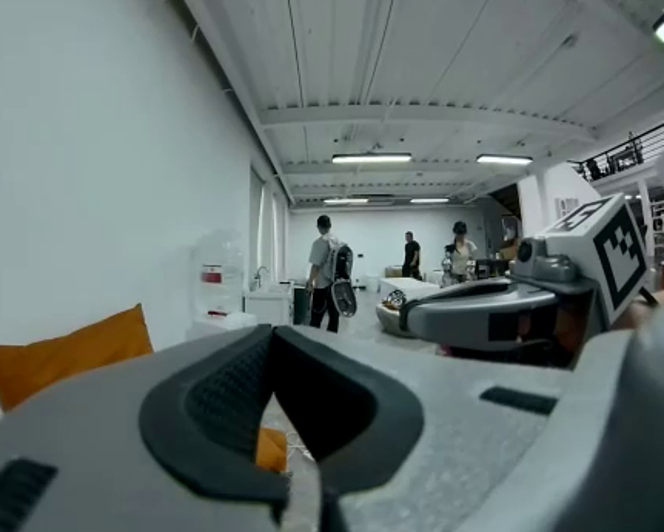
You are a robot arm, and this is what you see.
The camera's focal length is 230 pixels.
pixel (278, 173) or pixel (359, 80) nearer to camera

pixel (359, 80)

What's the depth of pixel (389, 43) in this frame in m?

~1.50 meters

distance from camera to pixel (222, 141) in m?

~1.76 meters

Between pixel (439, 205) and pixel (224, 247), which is nearer the lens?

pixel (224, 247)

Estimate the camera's range to pixel (217, 80). Give it in m.

~1.49 meters

